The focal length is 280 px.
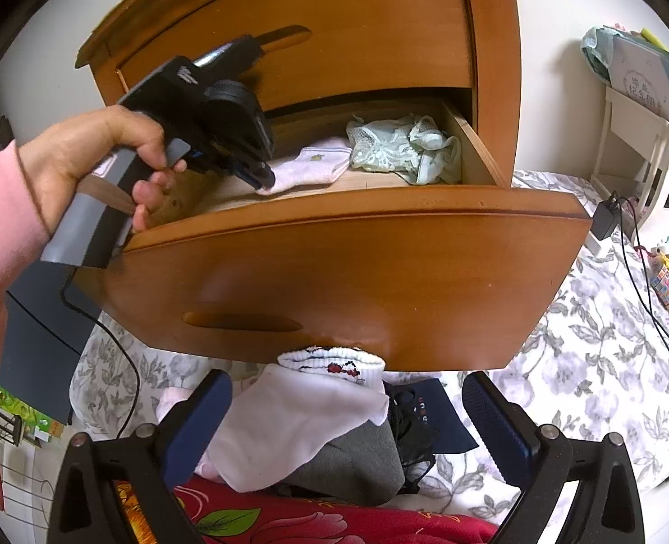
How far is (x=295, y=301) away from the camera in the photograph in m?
0.15

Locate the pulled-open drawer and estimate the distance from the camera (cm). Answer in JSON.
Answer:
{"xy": [339, 279], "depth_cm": 12.7}

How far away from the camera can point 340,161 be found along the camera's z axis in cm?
30.8

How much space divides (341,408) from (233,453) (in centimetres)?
8.7

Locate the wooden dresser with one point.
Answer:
[493,40]

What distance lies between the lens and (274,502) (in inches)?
5.26

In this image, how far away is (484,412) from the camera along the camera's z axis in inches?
3.33

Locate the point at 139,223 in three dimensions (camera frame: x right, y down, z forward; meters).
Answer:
(-0.114, -0.030, 0.132)

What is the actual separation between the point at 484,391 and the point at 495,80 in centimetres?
26.0

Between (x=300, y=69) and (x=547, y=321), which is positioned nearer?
(x=300, y=69)

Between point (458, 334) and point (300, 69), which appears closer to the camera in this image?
point (458, 334)

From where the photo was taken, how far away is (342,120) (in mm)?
349

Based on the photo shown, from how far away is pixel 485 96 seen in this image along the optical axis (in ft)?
0.64

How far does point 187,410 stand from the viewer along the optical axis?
3.03 inches

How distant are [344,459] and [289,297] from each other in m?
0.14

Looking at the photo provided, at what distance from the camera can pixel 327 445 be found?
0.585 feet

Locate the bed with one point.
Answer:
[600,356]

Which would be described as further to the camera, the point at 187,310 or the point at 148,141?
the point at 187,310

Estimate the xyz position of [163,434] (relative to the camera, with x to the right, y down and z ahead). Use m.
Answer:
(-0.054, 0.049, 0.063)

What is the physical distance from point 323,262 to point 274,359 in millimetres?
134
